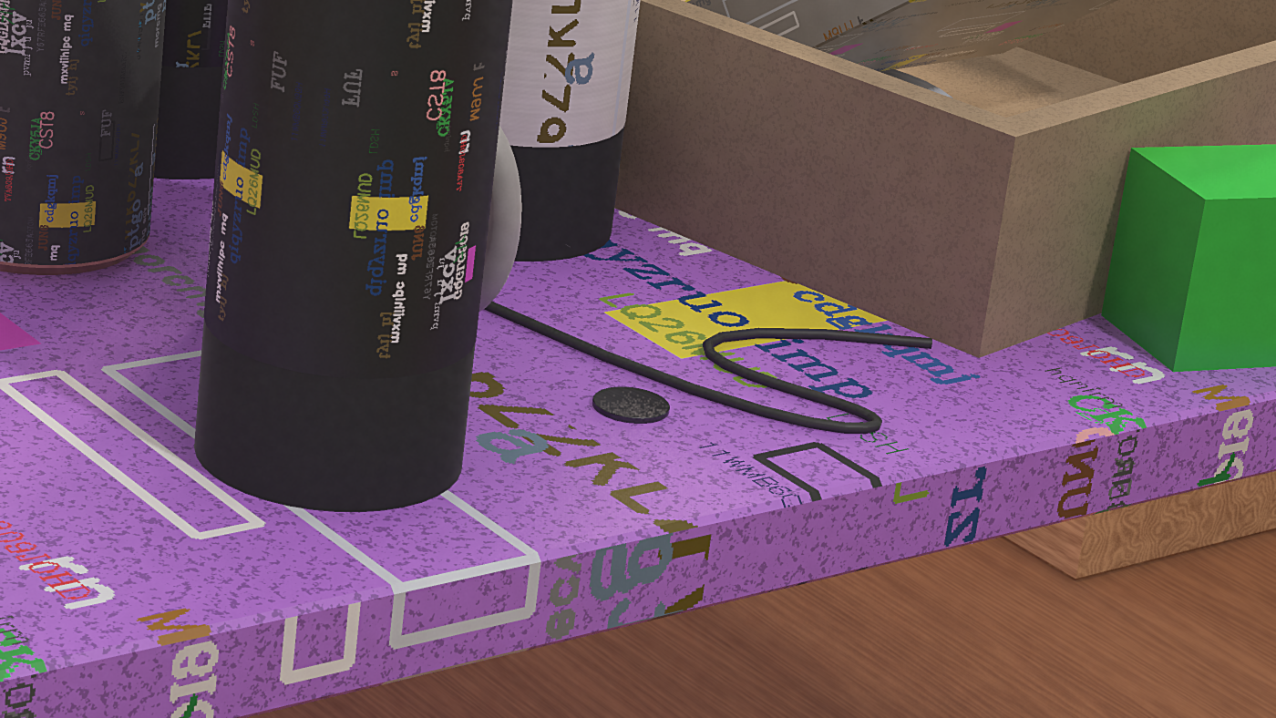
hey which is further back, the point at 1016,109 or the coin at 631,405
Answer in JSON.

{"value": "point at 1016,109"}

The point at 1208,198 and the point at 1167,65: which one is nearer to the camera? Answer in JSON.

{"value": "point at 1208,198"}

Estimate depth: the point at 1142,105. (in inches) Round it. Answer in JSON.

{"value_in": 46}

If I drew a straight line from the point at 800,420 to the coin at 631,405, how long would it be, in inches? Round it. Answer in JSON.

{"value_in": 2}

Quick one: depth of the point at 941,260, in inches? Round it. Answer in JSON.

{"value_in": 45}

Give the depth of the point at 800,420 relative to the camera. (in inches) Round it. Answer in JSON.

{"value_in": 42}

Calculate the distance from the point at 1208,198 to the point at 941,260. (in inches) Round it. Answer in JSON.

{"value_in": 3}

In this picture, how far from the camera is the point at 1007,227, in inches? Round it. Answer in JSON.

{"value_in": 44}

